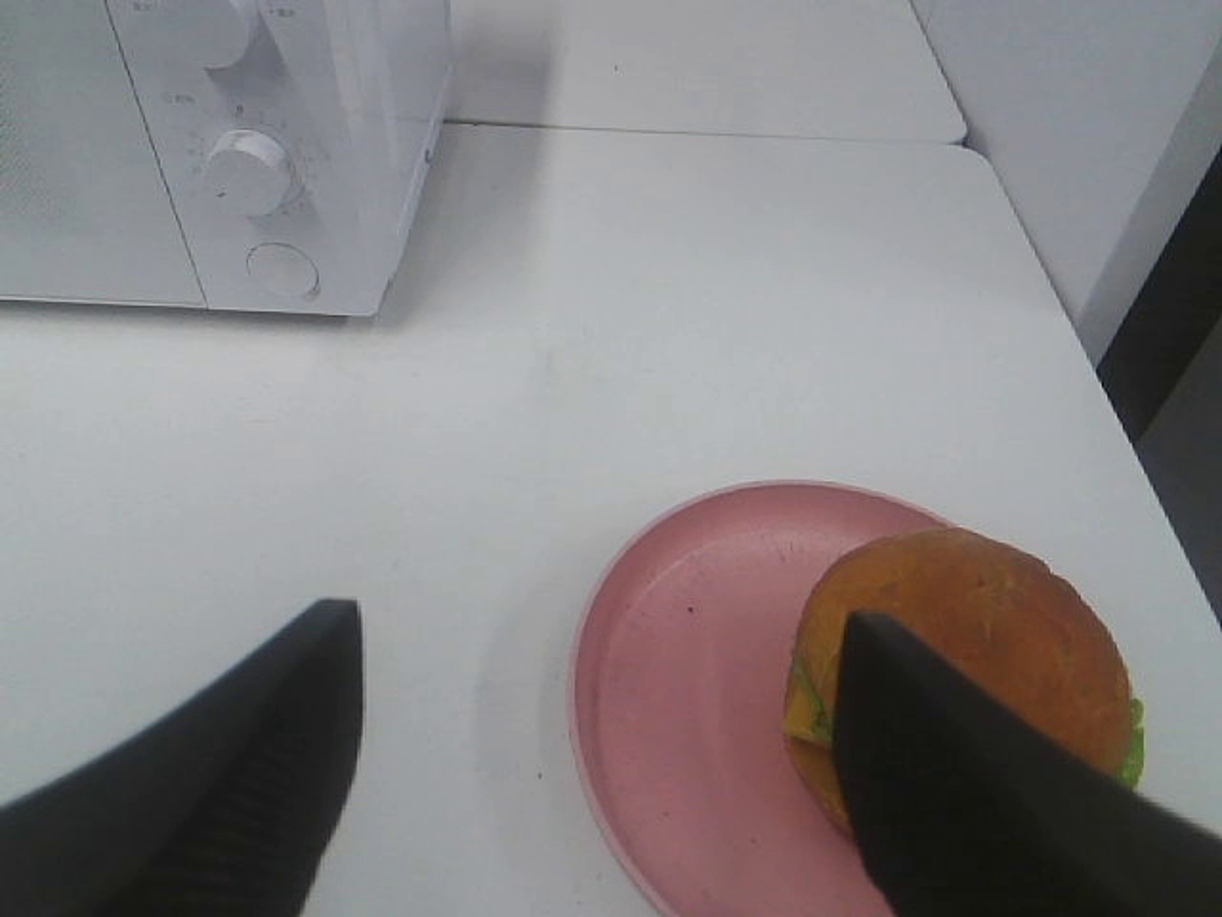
Planning a pinch grasp on the round button at pixel (281, 268): how wide is it? (Unit: cm) A rough figure will do. Digits only.
=> 4
